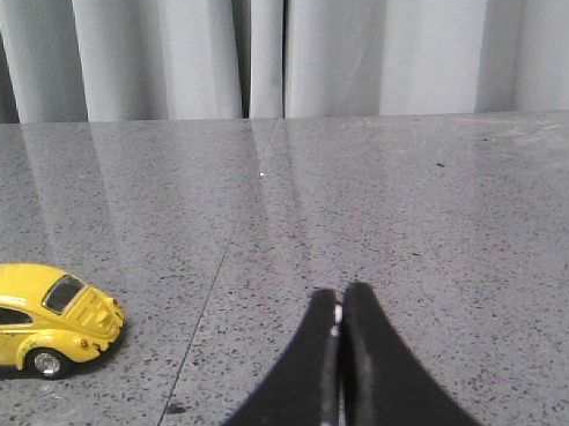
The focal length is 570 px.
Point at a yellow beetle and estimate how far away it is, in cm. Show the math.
Pixel: (39, 320)
Edges: (47, 266), (47, 378)
Apparent size = 378 - 266 = 112 px
Real size ~ 5.3 cm
Depth = focal length * real size / apparent size = 570 * 5.3 / 112 = 27.0 cm
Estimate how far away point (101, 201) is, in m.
0.459
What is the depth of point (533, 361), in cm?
26.5
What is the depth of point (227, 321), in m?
0.300
